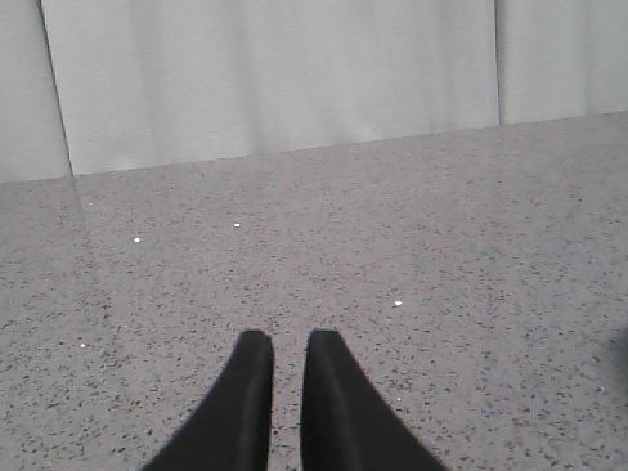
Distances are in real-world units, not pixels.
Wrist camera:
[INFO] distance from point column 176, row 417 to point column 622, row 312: 22 cm
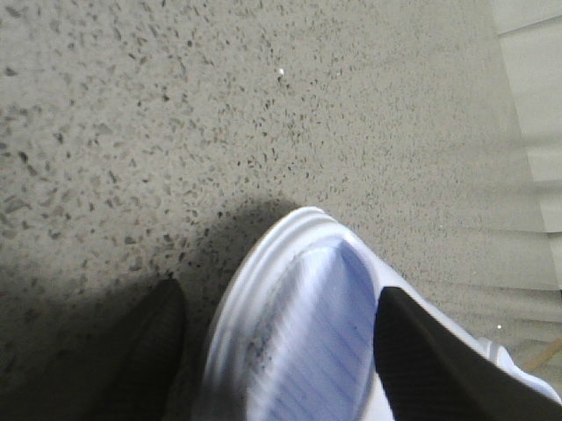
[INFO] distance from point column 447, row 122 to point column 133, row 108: 27 cm
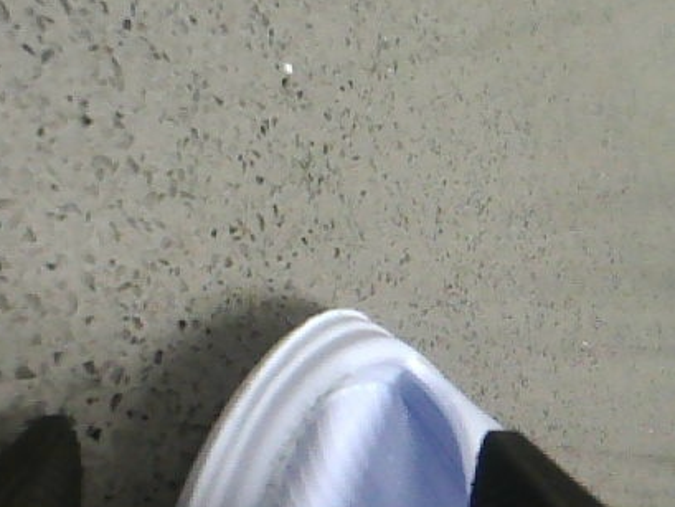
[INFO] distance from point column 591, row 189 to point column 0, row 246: 28 cm
